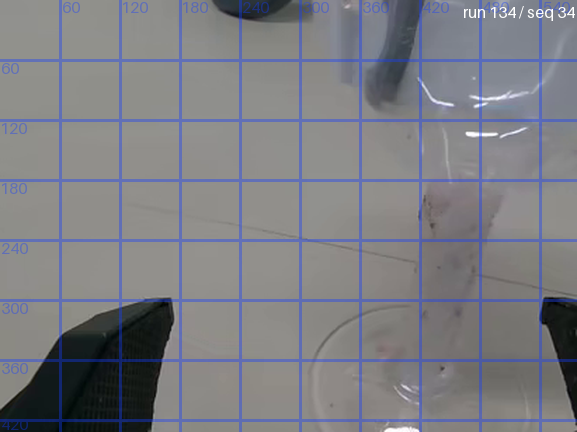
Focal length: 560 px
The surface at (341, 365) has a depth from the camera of 18.5 cm.
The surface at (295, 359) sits 18.8 cm from the camera.
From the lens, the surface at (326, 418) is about 17.0 cm away.
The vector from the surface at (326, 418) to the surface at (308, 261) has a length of 7.0 cm.
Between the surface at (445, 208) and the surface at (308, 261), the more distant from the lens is the surface at (308, 261).
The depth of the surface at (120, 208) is 25.6 cm.
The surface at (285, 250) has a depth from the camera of 22.9 cm.
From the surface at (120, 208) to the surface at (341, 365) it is 13.0 cm.
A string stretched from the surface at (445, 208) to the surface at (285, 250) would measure 11.6 cm.
